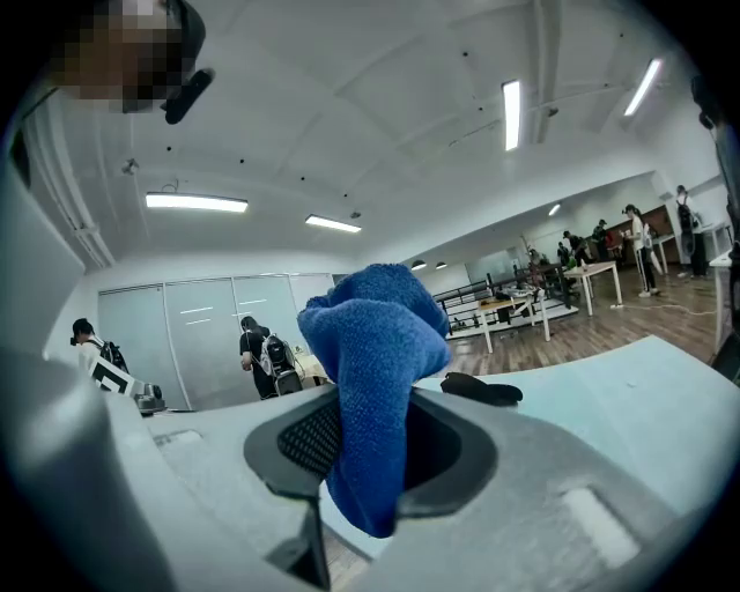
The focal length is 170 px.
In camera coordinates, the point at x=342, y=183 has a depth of 2.9 m.
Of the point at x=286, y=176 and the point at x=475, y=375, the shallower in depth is the point at x=475, y=375.
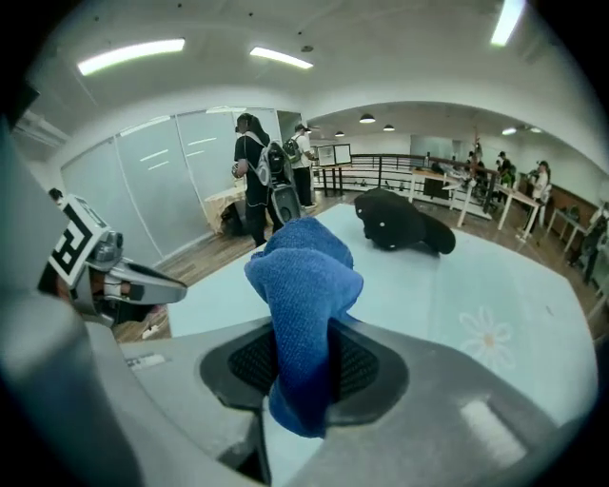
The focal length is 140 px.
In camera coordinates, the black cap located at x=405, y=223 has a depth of 0.3 m.
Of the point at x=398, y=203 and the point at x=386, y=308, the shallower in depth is the point at x=386, y=308.
